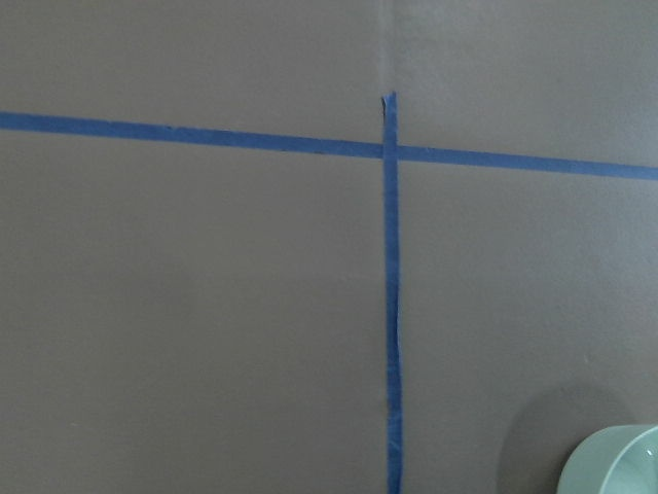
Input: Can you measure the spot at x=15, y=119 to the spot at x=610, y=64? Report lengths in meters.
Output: Straight-line distance, the spot at x=15, y=119 to the spot at x=610, y=64: 0.40 m.
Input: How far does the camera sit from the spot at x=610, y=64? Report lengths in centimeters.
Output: Looking through the camera, the spot at x=610, y=64 is about 36 cm away.
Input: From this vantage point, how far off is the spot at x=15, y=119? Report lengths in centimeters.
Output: From where the picture was taken, the spot at x=15, y=119 is about 25 cm away.
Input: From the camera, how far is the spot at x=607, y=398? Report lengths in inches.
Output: The estimated depth of the spot at x=607, y=398 from the camera is 13 in.
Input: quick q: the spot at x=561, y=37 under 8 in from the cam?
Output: No.
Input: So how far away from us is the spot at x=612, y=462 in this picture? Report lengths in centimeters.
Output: The spot at x=612, y=462 sits 27 cm from the camera.
